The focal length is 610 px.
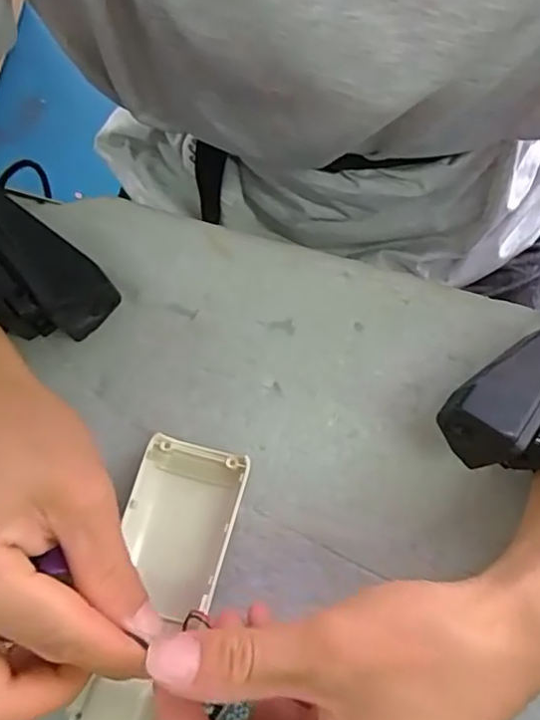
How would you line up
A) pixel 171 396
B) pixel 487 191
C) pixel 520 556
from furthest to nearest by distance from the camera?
pixel 487 191 → pixel 171 396 → pixel 520 556

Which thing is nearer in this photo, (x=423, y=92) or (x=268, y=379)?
(x=423, y=92)

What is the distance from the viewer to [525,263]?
1.569ft

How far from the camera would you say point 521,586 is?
184 mm

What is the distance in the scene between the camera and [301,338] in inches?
10.87

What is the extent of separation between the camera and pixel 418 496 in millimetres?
258

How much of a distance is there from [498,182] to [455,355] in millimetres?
194

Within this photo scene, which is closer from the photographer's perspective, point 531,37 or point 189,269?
point 531,37

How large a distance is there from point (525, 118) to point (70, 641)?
1.054ft

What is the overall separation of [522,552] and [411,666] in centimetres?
5.4

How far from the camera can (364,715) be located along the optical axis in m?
0.174

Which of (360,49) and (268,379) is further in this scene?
(268,379)

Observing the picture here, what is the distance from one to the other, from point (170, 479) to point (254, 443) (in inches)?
1.49

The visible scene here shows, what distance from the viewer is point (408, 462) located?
0.261m

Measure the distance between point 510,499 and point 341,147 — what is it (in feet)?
0.609

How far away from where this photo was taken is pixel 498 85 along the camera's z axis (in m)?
0.255

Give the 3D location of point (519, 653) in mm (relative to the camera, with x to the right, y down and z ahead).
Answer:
(74, 86, 175)

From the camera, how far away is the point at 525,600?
0.180 m

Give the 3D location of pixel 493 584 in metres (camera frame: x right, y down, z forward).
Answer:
(0.072, 0.071, 0.189)

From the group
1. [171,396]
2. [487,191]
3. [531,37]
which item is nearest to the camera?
[531,37]

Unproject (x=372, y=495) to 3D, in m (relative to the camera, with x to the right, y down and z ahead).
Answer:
(0.045, 0.058, 0.260)

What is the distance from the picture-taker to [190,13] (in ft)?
0.845
